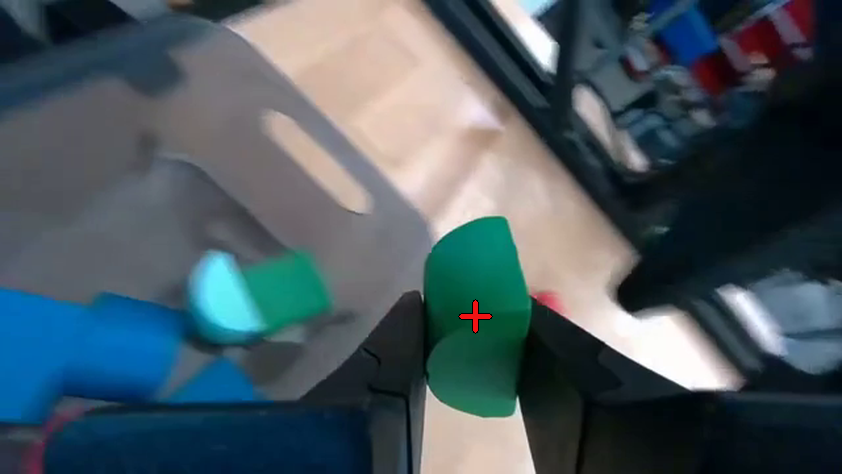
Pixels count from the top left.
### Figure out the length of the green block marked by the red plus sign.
45 mm

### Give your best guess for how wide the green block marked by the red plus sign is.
21 mm

